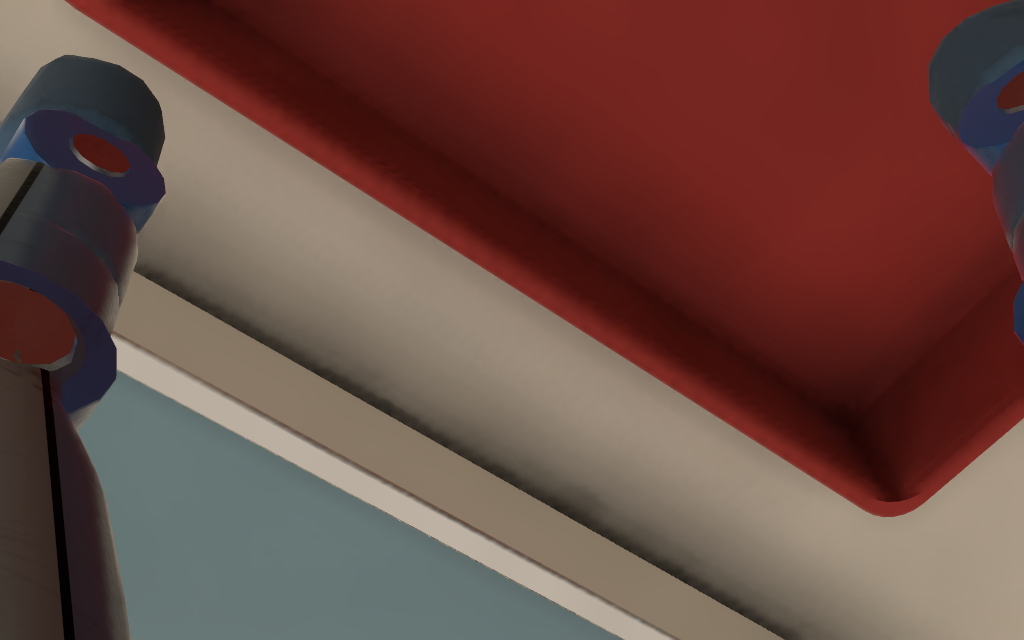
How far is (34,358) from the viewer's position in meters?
0.062

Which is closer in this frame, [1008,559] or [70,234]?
[70,234]

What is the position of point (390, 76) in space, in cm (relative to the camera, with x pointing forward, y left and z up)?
(23.1, 3.6, 7.2)

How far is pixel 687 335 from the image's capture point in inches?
9.70

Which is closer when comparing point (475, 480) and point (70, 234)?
point (70, 234)

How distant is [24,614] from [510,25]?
0.206 metres

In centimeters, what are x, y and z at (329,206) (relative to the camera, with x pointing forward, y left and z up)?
(25.4, 5.9, 3.7)

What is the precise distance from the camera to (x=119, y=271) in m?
0.082

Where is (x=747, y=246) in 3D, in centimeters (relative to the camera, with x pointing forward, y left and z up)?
(25.2, -7.5, 2.4)

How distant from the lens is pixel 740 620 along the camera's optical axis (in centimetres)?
31.1

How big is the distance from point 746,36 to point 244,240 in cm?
16.8

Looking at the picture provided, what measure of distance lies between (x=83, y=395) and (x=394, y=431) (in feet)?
0.689

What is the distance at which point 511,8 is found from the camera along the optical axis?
0.222m

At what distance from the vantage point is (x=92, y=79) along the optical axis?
0.101 m

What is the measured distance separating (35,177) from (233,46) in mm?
138

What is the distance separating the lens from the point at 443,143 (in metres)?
0.239

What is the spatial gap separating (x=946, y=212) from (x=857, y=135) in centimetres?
4.0

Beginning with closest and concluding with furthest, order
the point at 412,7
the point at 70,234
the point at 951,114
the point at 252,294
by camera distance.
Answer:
the point at 70,234 < the point at 951,114 < the point at 412,7 < the point at 252,294

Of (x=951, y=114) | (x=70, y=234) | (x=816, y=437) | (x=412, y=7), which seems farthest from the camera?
(x=816, y=437)

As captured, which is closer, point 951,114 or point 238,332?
point 951,114

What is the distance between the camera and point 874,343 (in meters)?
0.266

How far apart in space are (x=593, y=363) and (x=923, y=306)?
110 millimetres

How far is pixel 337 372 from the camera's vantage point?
11.06 inches
